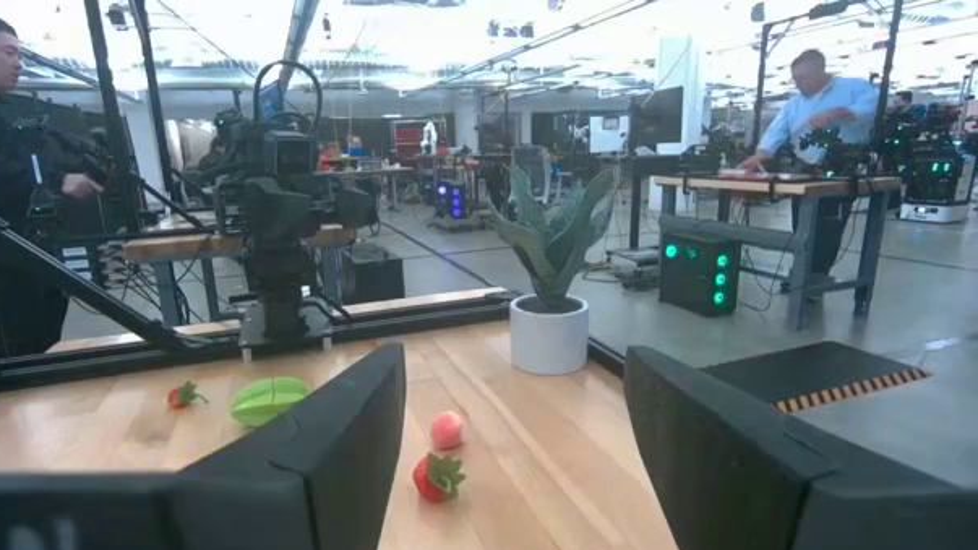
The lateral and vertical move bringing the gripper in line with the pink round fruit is 2.1 centimeters left and 22.9 centimeters down.
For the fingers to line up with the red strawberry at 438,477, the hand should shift 2.6 centimeters left.
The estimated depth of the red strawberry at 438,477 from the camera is 39.9 centimeters.
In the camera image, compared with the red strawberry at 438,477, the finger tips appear higher.
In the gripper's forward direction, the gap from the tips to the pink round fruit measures 30.5 centimeters.
